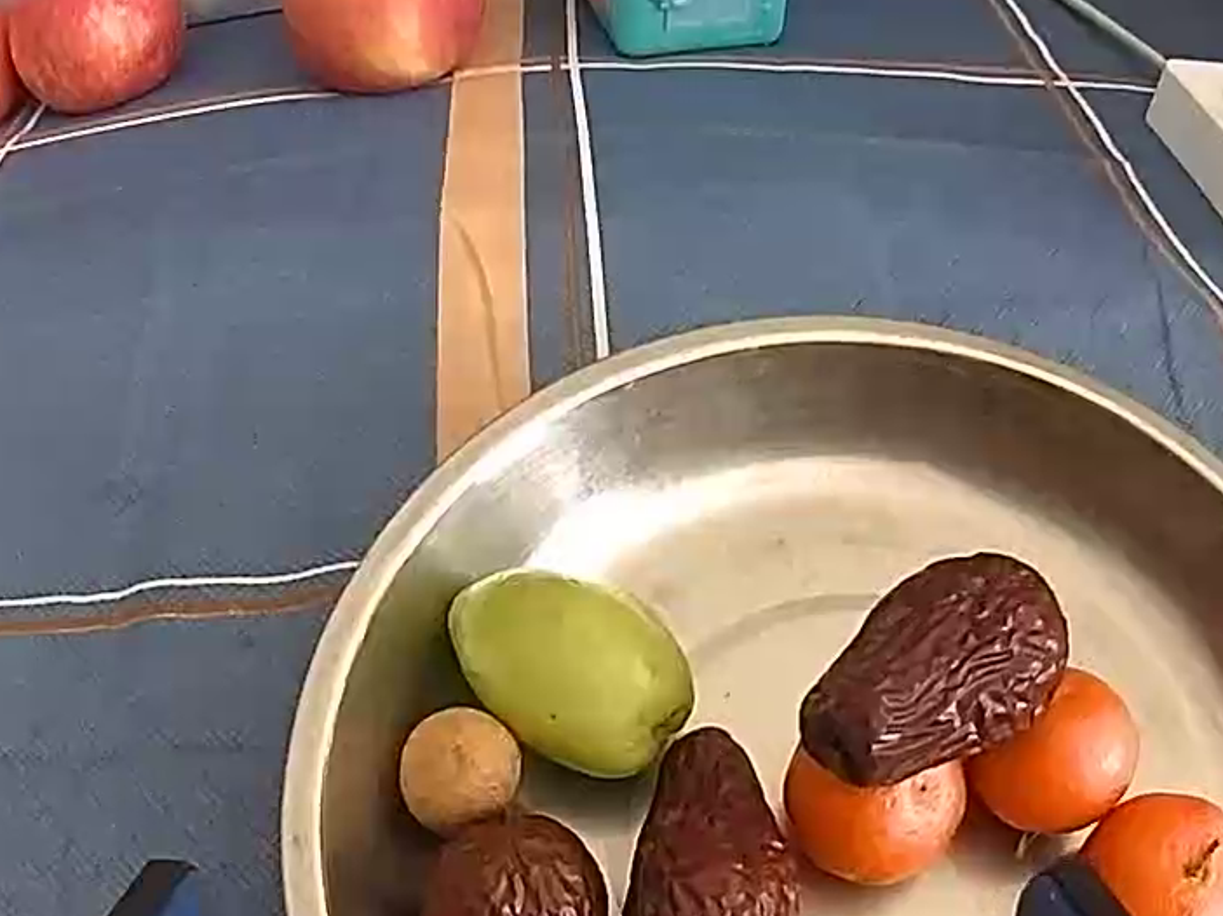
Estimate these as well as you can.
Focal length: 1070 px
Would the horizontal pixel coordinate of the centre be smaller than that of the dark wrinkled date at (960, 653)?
yes

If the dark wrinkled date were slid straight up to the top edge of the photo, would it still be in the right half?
yes

